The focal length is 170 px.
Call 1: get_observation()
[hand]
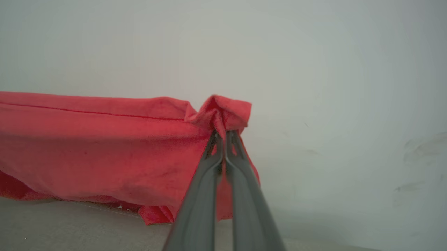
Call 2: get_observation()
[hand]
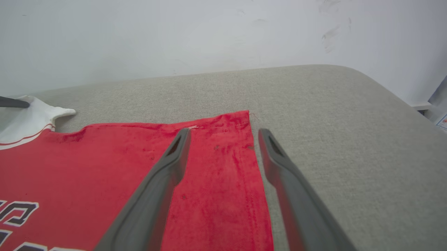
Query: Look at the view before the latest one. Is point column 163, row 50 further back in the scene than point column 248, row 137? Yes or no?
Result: No.
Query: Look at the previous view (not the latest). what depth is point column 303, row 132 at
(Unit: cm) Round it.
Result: 29 cm.
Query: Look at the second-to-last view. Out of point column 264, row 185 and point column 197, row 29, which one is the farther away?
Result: Point column 264, row 185.
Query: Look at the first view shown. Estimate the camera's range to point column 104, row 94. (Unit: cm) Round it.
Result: 29 cm.
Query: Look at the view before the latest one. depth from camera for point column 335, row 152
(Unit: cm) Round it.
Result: 30 cm.
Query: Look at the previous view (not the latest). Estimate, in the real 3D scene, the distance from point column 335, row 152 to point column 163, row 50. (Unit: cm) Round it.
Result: 33 cm.
